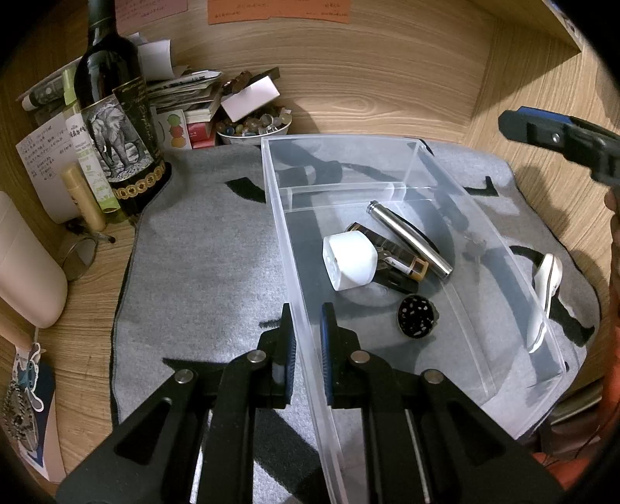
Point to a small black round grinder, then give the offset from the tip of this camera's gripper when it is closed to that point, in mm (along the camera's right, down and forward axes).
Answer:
[417,316], offset (80, 14, 28)

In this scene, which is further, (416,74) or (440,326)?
(416,74)

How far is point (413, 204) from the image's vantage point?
24.7 cm

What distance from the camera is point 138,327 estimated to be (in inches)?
5.90

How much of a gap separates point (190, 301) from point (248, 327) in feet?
0.177

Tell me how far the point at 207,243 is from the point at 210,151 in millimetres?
128

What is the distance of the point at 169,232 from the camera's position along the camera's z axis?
8.30 inches

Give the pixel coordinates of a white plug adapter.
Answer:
[349,262]

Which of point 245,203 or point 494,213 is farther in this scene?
point 494,213

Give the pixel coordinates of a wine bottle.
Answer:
[116,116]

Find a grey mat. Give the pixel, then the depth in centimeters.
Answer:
(202,256), 19.8 centimeters

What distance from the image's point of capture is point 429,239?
0.742ft

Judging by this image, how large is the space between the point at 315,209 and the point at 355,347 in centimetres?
17.7

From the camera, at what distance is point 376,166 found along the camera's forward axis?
228 millimetres

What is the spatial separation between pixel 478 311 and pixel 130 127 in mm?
352

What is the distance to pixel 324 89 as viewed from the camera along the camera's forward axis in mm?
327

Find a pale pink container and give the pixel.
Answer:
[23, 271]

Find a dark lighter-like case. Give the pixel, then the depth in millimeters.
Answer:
(391, 258), 190 millimeters

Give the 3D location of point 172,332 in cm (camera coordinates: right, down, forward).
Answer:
(-10.6, 6.2, 15.3)

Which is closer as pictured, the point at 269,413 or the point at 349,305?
the point at 269,413

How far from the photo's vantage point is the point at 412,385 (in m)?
0.065

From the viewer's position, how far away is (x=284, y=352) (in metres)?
0.080

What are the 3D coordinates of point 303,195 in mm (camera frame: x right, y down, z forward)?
(-6, -56, 238)
